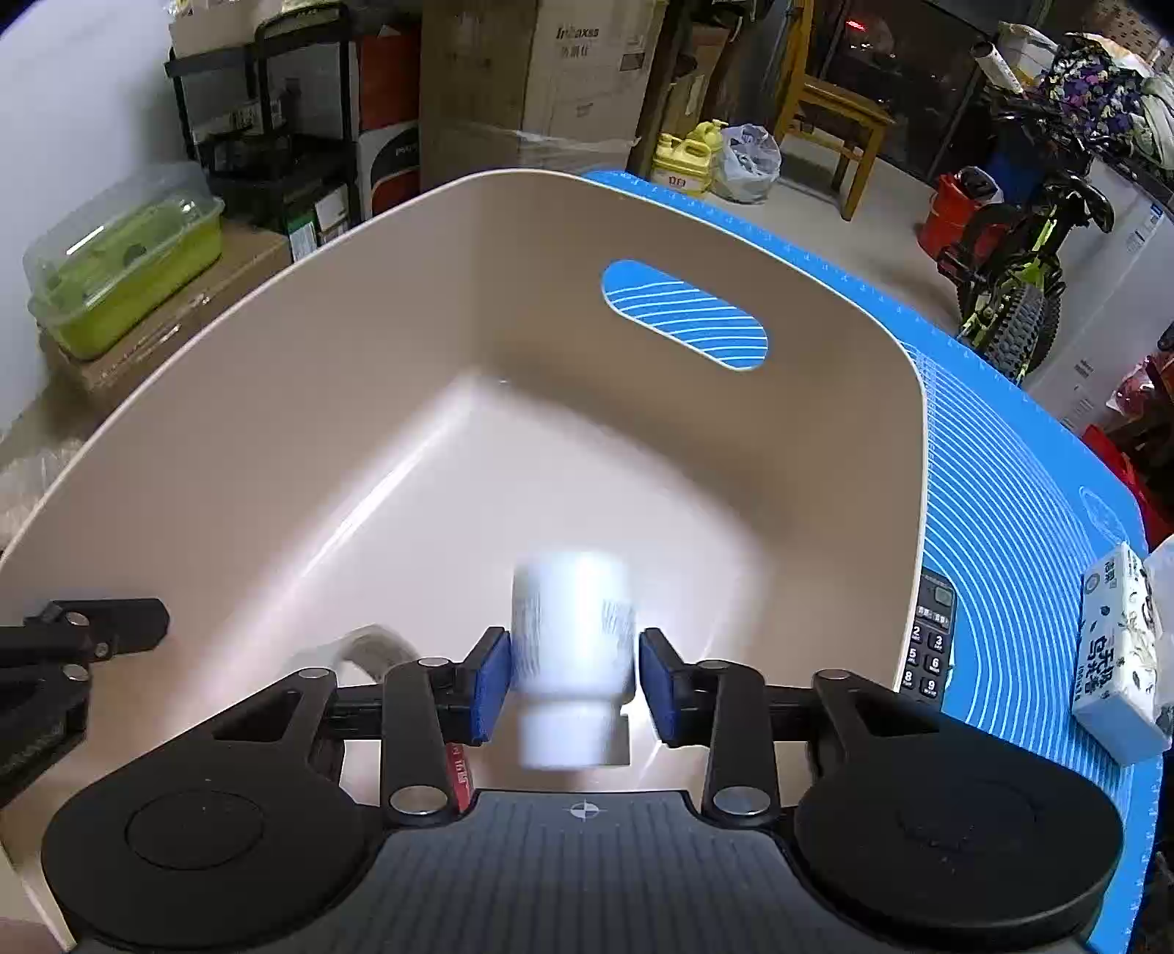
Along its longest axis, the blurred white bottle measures 53 millimeters.
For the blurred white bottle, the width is 29 millimeters.
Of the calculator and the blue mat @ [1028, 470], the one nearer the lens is the calculator.
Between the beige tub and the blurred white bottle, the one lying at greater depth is the beige tub.
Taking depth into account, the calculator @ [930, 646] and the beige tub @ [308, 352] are 285 millimeters apart.
